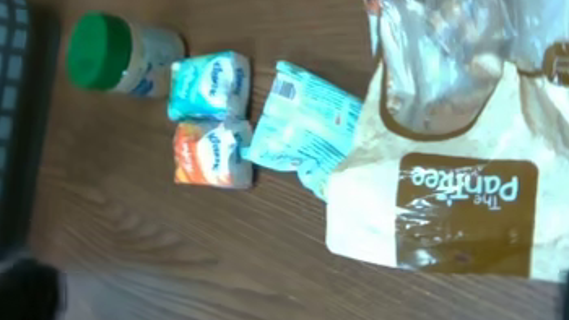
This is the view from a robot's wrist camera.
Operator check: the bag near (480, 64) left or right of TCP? right
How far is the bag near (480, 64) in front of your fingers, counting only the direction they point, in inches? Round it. 8 in
